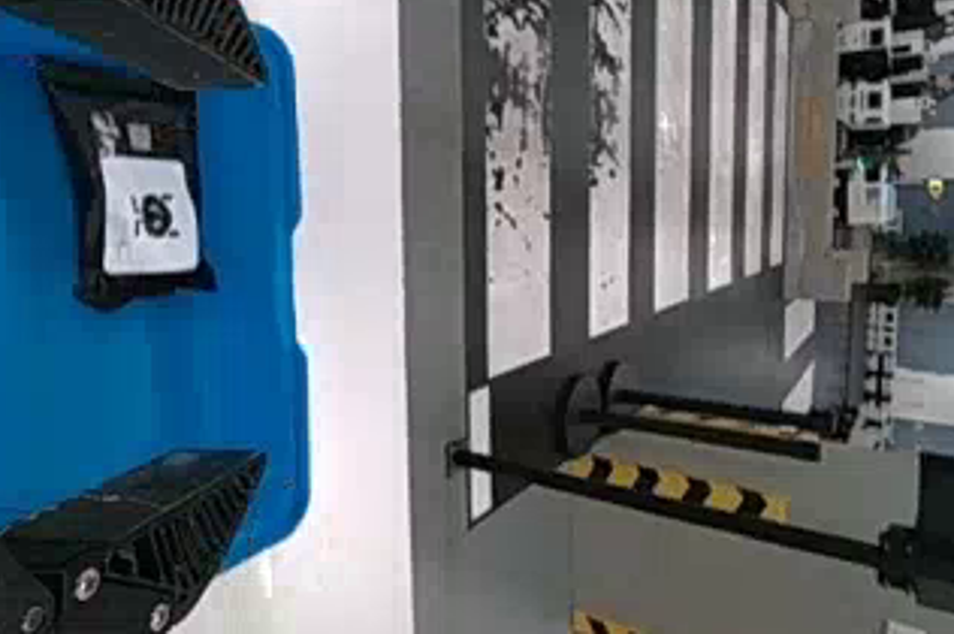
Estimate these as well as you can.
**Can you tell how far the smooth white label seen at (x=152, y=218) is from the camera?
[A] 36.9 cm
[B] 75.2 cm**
A

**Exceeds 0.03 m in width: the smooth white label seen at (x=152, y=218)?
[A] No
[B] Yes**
B

